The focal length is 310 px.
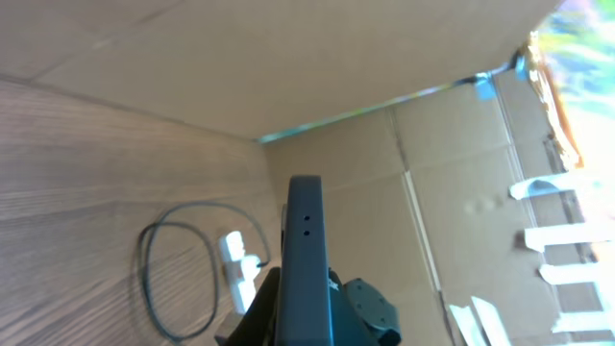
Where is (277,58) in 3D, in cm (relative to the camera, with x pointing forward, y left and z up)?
(50.2, 5.0, 18.6)

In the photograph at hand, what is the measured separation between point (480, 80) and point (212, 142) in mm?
785

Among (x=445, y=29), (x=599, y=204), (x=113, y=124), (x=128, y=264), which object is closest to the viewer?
(x=128, y=264)

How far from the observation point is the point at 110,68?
1.317ft

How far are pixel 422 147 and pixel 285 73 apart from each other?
55.7 centimetres

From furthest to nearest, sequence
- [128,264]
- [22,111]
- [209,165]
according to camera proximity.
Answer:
[209,165] → [128,264] → [22,111]

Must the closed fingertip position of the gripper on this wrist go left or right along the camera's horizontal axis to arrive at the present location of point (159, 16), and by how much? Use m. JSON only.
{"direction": "left", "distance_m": 0.160}

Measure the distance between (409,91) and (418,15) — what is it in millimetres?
457

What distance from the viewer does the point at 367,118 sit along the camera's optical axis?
99.3 centimetres

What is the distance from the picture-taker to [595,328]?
33.41 inches

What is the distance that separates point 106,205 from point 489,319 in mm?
1013

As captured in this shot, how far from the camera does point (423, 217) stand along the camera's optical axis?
94.9 cm

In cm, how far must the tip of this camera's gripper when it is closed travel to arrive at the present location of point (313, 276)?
1.9

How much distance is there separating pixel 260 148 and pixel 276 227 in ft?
0.89

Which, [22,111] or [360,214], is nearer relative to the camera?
[22,111]

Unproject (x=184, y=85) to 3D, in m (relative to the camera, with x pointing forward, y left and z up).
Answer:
(0.504, 0.202, 0.143)

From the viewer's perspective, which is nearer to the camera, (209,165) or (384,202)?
(209,165)

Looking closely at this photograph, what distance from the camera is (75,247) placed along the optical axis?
1.240 ft

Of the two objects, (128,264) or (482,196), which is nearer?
(128,264)

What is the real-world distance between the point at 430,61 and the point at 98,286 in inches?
29.18

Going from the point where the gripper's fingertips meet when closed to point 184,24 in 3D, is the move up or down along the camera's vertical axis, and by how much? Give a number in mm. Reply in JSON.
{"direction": "up", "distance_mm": 207}

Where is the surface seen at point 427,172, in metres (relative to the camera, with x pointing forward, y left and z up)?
(0.948, -0.361, 0.003)

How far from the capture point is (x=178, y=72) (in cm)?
45.9

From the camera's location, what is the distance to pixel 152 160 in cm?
55.0

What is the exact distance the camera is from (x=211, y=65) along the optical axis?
0.47m

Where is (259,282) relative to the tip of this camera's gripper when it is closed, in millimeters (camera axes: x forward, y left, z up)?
(713, 125, -248)

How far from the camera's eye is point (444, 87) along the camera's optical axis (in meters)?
0.94
